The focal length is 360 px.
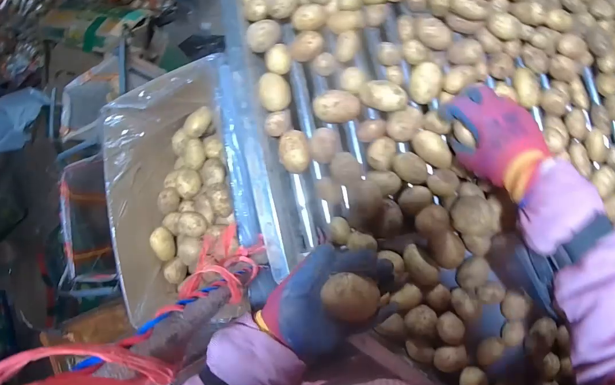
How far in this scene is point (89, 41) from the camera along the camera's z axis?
90.3cm

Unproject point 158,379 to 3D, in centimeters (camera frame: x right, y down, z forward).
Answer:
(-7.5, 8.6, 14.3)

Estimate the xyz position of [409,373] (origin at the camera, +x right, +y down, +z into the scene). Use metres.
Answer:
(0.136, 0.244, 0.421)

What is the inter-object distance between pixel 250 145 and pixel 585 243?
40.8 cm

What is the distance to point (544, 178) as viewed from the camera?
0.278 meters

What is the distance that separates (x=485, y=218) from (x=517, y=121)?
0.432 ft

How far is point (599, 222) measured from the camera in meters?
0.241

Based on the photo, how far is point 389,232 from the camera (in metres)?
0.450

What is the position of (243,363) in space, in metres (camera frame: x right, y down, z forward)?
(-0.066, 0.164, 0.315)

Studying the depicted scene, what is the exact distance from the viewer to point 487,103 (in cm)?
33.7

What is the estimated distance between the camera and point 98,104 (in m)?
0.894

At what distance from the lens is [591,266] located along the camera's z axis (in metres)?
0.232

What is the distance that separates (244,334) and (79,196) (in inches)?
27.44

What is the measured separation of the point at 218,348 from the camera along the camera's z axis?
1.089 ft

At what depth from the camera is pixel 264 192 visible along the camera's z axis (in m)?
0.465
